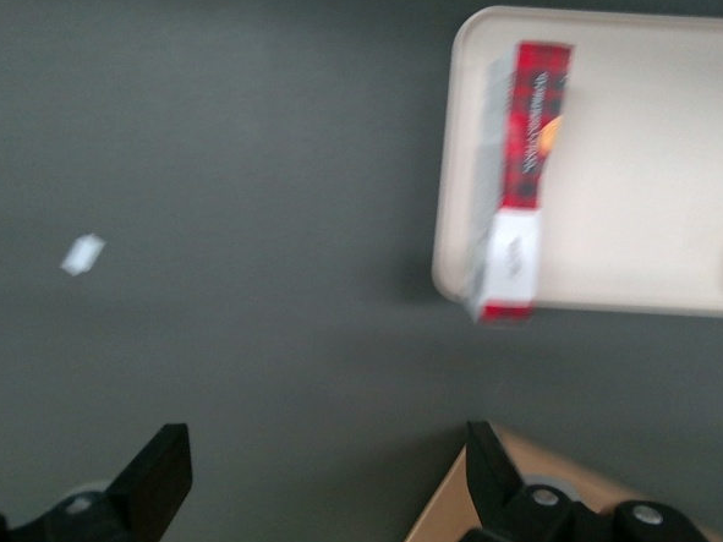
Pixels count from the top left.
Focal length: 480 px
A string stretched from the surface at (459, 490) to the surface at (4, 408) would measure 19.5 inches.
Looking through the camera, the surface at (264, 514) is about 21.3 inches away.
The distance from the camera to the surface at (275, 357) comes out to 19.6 inches.
